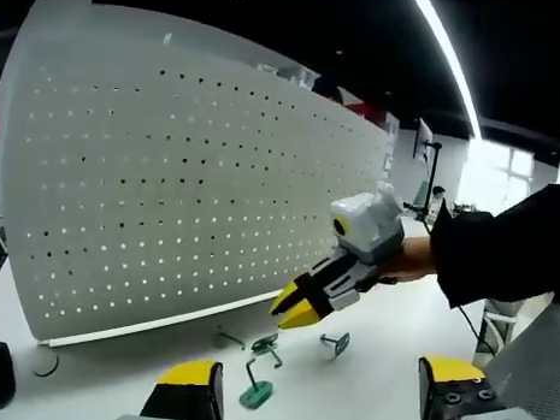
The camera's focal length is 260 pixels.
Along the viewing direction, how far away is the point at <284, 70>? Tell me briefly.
2761 mm or so.

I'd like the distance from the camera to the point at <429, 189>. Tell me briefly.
1976 mm or so.

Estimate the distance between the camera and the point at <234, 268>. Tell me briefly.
386 mm or so.

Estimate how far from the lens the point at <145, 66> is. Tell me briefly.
229 mm.

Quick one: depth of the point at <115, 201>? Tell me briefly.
251 mm or so.

